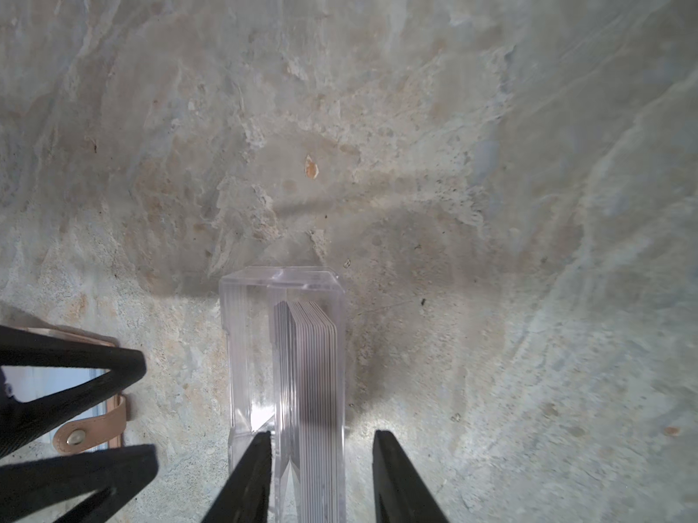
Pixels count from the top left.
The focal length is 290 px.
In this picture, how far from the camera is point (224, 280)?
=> ~18.6 cm
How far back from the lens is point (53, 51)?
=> ~21.6 cm
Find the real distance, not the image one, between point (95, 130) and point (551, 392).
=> ~33.0 cm
